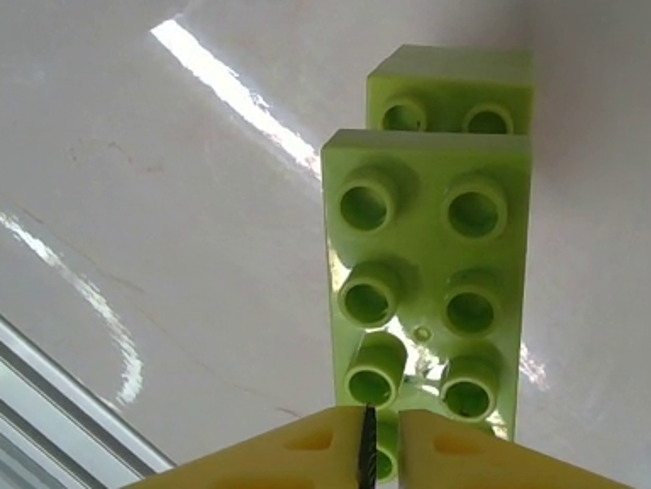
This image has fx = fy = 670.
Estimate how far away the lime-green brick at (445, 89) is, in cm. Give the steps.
Physical size ≈ 3.1 cm
Opposite edges: (368, 86), (532, 93)
Size in the image = √((532 − 368)² + (93 − 86)²) = 164 px
Depth = focal length × physical size ÷ size in the image = 670 × 3.1 ÷ 164 = 12.7 cm
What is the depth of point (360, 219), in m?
0.101
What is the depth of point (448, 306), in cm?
10.4
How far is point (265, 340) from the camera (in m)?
0.255
